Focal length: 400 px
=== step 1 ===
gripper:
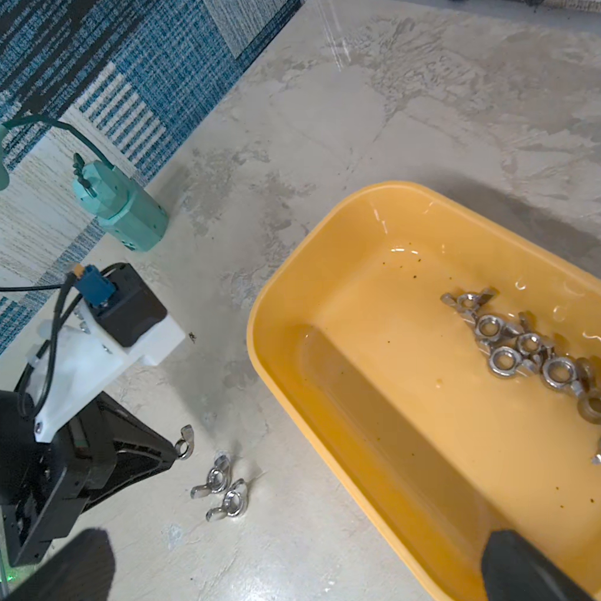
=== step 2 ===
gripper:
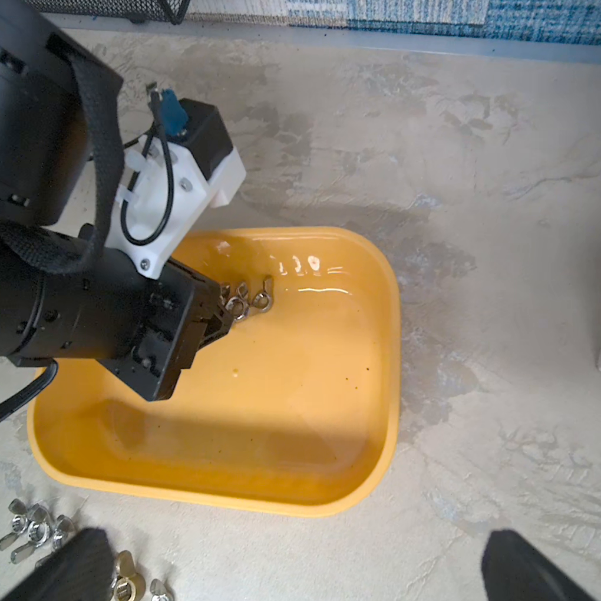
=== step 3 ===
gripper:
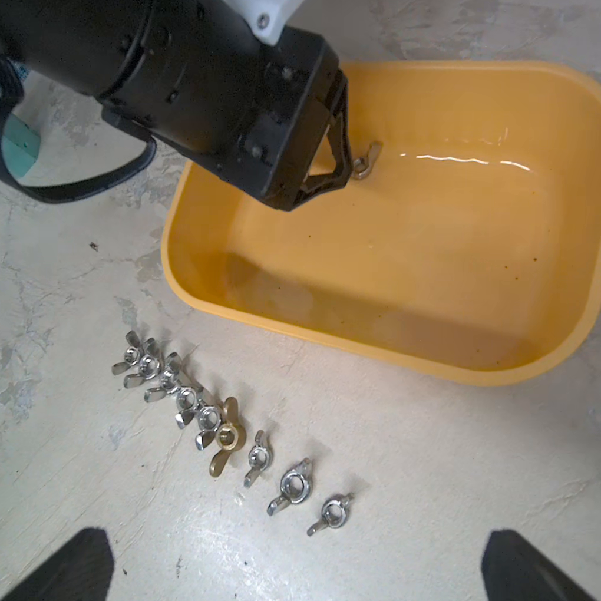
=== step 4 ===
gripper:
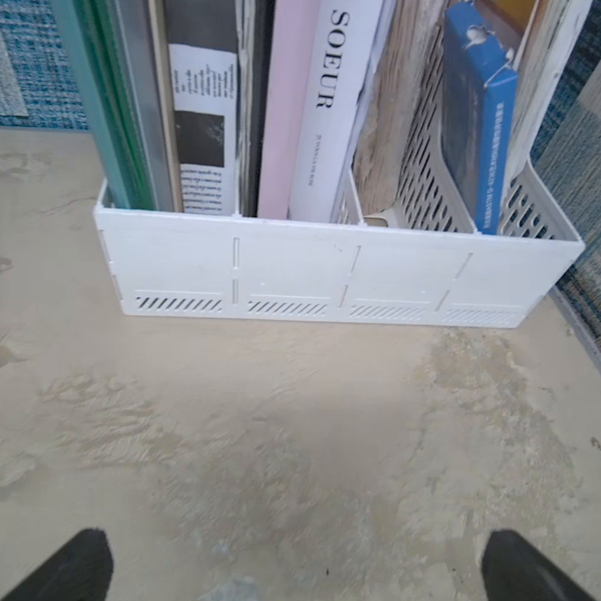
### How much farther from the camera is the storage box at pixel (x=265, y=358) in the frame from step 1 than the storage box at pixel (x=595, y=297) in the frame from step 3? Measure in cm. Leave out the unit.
11.4

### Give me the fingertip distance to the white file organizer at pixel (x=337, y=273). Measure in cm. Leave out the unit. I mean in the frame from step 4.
21.0

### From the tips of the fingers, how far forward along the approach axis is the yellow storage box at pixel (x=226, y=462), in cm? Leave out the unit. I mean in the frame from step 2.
16.3

